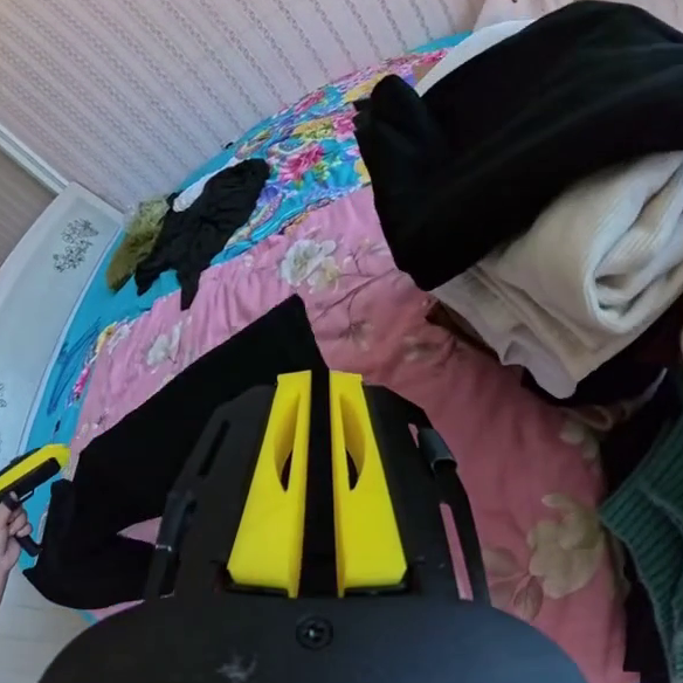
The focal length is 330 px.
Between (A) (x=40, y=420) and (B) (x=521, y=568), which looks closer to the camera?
(B) (x=521, y=568)

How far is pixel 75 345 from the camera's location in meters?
1.207

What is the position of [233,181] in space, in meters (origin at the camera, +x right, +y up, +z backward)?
(-0.351, 0.539, -1.002)

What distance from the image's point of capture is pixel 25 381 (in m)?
1.070

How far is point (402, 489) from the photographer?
73 millimetres

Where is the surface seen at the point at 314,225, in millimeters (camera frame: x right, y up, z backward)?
(-57, 249, -682)

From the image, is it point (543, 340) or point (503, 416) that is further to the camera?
point (503, 416)

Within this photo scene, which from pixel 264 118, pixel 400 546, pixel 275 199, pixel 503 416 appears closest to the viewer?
pixel 400 546

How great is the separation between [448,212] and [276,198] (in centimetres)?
81.3

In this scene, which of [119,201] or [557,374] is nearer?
[557,374]

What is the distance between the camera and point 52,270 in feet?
4.320

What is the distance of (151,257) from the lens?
104.6 cm

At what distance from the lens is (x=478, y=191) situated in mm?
156

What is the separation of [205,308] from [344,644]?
29.77 inches

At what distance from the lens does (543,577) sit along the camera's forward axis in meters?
0.225

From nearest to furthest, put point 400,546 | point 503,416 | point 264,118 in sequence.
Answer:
1. point 400,546
2. point 503,416
3. point 264,118

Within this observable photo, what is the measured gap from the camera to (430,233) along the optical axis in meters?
0.195

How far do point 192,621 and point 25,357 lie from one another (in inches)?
70.84

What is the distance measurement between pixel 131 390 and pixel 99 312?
2.642 feet

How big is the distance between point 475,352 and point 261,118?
1.713 metres

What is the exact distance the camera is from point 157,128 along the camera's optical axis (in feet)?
4.683

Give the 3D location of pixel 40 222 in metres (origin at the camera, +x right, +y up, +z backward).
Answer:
(-1.641, 0.716, -1.297)

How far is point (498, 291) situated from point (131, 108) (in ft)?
6.679
